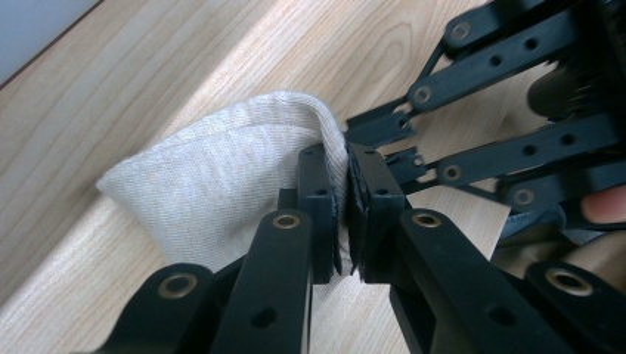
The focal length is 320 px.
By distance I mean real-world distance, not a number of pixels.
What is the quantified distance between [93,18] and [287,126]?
0.283 feet

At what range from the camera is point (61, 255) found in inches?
4.19

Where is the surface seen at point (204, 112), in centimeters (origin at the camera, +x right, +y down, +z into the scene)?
(-4.4, -2.6, 12.9)

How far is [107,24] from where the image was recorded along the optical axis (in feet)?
0.39

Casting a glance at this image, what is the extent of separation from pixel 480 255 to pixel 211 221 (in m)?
0.08

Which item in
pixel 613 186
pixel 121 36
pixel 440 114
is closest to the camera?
pixel 613 186

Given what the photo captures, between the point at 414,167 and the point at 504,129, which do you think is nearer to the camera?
the point at 414,167

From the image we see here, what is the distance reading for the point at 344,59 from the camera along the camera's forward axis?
0.16m

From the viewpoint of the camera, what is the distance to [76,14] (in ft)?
0.36

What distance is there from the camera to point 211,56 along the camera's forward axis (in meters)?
0.13

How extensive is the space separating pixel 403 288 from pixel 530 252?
21.1cm

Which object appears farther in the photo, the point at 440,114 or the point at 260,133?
the point at 440,114

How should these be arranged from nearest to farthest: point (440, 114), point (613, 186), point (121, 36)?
point (613, 186) < point (121, 36) < point (440, 114)

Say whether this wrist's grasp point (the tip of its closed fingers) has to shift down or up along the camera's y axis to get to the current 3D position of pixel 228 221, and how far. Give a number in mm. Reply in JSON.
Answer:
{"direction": "down", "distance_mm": 19}

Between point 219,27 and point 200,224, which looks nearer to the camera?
point 200,224

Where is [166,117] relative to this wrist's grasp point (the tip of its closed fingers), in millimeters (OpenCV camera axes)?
(-62, -19, 16)

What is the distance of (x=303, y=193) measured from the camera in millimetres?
79

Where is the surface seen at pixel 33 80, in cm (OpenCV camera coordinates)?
(-9.5, -3.3, 10.8)

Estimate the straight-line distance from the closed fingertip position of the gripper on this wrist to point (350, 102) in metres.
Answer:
0.06

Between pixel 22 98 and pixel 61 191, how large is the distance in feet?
0.11

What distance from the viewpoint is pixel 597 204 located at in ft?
0.31

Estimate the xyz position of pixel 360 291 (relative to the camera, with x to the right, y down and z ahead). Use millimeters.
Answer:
(22, 53, 148)

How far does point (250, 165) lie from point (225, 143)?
0.01 meters

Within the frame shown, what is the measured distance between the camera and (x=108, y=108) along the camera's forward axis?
116 mm

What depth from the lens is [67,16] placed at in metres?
0.10

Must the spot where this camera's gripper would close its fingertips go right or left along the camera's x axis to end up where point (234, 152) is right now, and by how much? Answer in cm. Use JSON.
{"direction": "left", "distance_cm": 2.9}

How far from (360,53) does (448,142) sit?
0.07 meters
